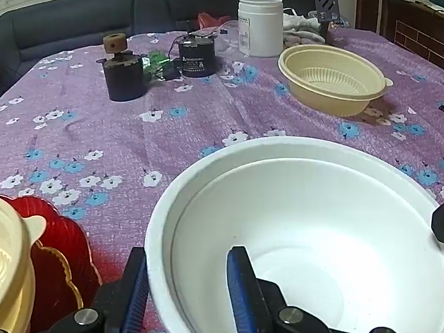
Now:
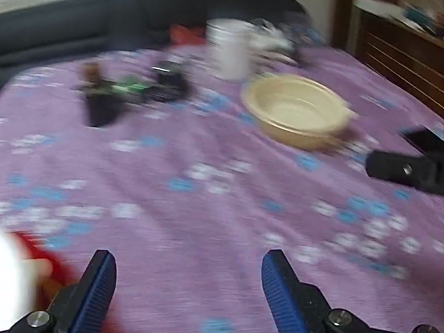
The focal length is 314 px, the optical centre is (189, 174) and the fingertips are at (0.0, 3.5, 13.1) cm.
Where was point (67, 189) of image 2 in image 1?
[87, 160]
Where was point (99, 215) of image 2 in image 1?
[122, 185]
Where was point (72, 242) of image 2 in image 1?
[92, 213]
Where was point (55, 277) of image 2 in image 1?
[67, 249]
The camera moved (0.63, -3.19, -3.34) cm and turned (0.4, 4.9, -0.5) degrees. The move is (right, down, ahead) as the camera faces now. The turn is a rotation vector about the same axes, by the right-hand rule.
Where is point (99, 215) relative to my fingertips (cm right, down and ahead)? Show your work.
Match in image 1: (122, 185)
Lens distortion: too large to triangulate
Depth by eye ≈ 31.5 cm
Right of the camera ≈ -9.4 cm
Down from the camera ≈ 4.3 cm
Offset = (right, down, depth) - fingertips = (-9.4, 4.3, 31.5) - (0.0, 3.5, 13.1) = (-9.4, 0.8, 18.4) cm
Would closing now pinch that exact spot? no
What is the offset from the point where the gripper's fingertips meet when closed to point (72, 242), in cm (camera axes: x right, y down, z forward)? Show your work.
Match in image 1: (92, 213)
Lens distortion: too large to triangulate
Depth by eye ≈ 28.6 cm
Right of the camera ≈ -11.4 cm
Down from the camera ≈ 6.7 cm
Offset = (right, down, depth) - fingertips = (-11.4, 6.7, 28.6) - (0.0, 3.5, 13.1) = (-11.4, 3.2, 15.5) cm
Would closing now pinch that exact spot? no
